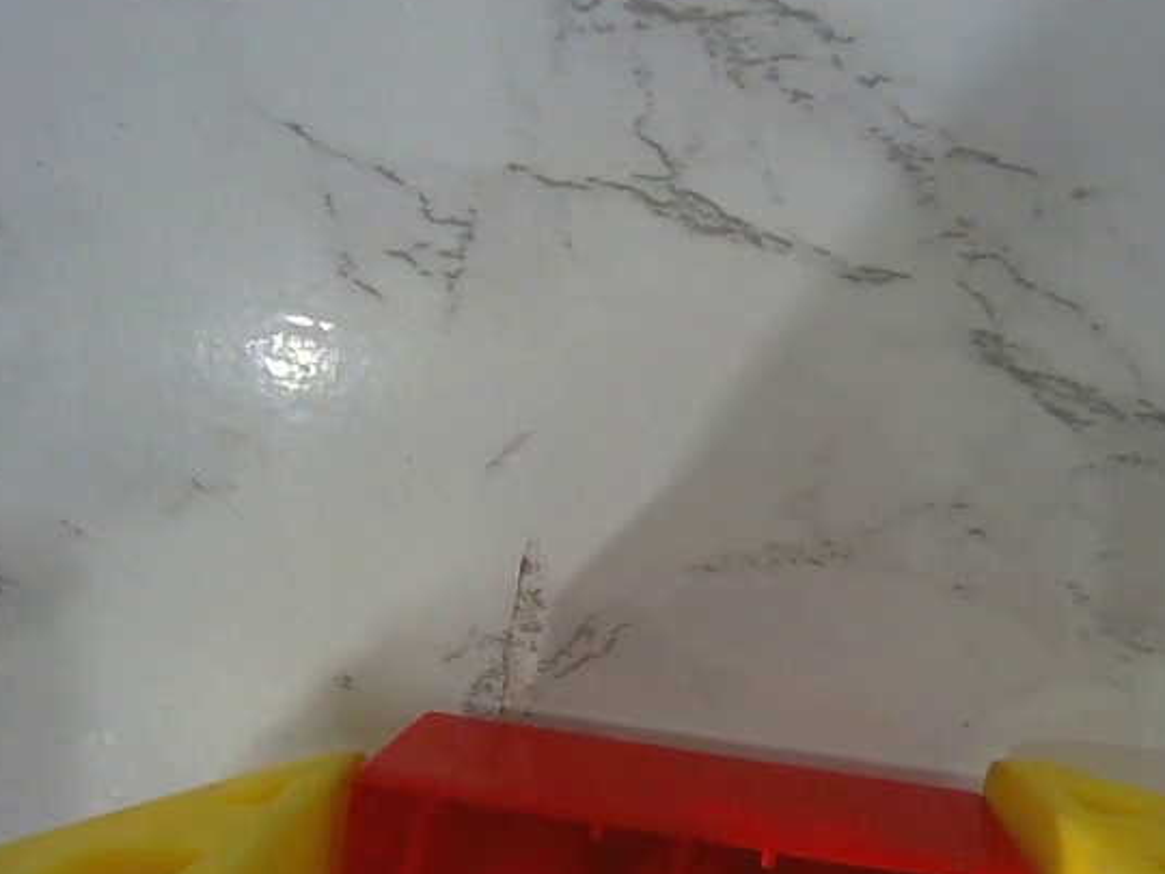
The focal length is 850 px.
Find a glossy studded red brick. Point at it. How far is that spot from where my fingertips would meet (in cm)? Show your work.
Where the fingertips would meet: pixel (680, 803), depth ≈ 9.3 cm
Glossy studded red brick: pixel (518, 855), depth ≈ 8.4 cm
Ahead = object depth - fingertip depth = 8.4 - 9.3 = -0.9 cm
Right of the fingertips ≈ -1.6 cm
Down from the fingertips ≈ 0.2 cm
Distance = √(ahead² + right² + down²) = √((-0.9)² + (-1.6)² + 0.2²) = 1.8 cm
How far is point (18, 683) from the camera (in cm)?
10.8
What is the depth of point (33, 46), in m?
0.104
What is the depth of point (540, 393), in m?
0.100
